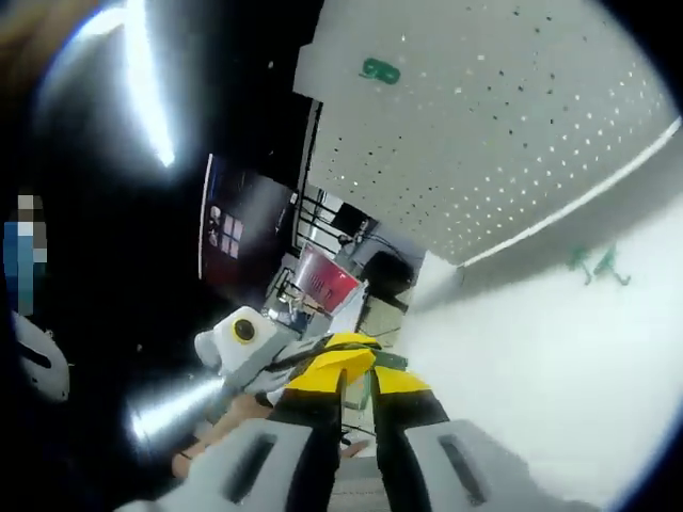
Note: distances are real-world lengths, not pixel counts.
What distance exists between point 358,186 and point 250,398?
0.36 m

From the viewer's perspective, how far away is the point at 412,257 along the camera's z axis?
2626 millimetres

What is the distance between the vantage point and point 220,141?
80.47 inches

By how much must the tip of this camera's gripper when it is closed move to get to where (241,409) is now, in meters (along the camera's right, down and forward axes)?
(-0.136, 0.108, 0.059)

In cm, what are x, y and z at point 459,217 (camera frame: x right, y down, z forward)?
(17.4, -7.4, 34.4)

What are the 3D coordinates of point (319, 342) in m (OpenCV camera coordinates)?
(-0.033, 0.076, 0.200)

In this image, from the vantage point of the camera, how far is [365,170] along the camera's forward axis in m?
0.34

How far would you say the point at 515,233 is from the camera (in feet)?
1.01

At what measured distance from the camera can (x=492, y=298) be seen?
32.3 centimetres

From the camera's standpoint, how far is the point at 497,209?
0.29 metres

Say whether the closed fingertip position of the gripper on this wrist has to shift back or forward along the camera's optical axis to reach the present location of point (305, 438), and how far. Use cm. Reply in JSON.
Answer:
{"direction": "back", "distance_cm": 7.9}

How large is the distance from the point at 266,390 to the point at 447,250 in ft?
1.32

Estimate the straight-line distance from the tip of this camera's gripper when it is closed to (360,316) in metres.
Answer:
0.55

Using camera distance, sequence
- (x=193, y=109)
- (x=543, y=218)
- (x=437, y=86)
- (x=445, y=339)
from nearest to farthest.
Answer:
(x=437, y=86), (x=543, y=218), (x=445, y=339), (x=193, y=109)

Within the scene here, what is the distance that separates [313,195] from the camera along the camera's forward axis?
215.89 inches

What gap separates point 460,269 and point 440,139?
1.013ft

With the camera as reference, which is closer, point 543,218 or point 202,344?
point 202,344

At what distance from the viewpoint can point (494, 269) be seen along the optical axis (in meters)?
0.35

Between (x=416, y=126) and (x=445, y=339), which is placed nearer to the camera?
(x=416, y=126)

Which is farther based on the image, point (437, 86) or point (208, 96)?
point (208, 96)

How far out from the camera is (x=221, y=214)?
665mm

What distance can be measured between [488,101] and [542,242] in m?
0.22

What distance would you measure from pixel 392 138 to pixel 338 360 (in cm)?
27.5

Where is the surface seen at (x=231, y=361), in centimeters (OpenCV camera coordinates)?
(-11.8, 9.5, 17.7)

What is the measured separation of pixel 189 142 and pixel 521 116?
2.66 m

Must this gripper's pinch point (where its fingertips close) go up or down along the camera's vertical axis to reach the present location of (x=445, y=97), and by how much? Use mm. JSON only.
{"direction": "up", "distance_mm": 240}

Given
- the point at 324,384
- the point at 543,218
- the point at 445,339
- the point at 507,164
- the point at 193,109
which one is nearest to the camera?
the point at 324,384
